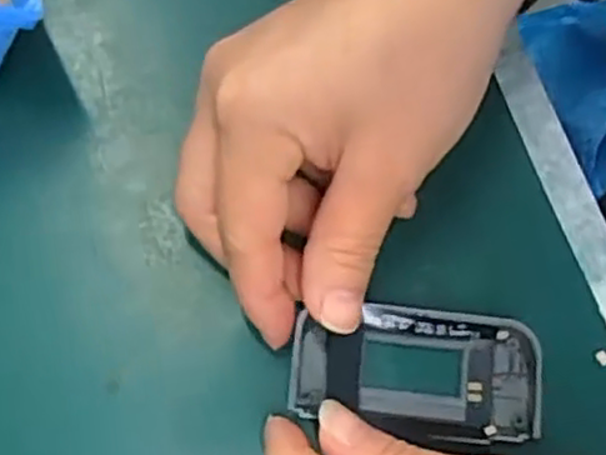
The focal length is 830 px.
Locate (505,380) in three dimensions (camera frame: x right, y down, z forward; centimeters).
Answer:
(6.3, 4.8, 26.3)

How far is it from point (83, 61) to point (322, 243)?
0.114m

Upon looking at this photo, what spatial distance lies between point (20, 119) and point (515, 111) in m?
0.172

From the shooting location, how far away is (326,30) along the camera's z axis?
21.8cm

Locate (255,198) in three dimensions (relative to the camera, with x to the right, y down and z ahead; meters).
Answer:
(-0.013, -0.008, 0.225)

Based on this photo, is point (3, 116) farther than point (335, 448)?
Yes

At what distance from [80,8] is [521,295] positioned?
0.596 feet

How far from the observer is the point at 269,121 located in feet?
0.703

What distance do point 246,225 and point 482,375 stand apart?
9.2 centimetres

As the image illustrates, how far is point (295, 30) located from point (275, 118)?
0.027 metres

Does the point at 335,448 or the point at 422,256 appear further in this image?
the point at 422,256

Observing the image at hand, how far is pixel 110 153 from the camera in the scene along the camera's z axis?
0.279 metres

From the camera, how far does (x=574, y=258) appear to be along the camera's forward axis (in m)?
0.278

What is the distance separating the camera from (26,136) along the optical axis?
0.287m

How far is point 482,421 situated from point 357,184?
0.282ft

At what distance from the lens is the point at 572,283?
27.6 centimetres

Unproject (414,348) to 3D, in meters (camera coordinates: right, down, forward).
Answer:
(0.035, 0.038, 0.265)

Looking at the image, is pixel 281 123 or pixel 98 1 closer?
pixel 281 123

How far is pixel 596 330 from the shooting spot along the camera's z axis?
27.3 centimetres

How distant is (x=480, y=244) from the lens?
0.277 m

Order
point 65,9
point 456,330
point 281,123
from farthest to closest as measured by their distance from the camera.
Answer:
1. point 65,9
2. point 456,330
3. point 281,123

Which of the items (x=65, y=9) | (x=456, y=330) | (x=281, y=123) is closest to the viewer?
(x=281, y=123)

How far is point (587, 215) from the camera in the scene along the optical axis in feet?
0.926
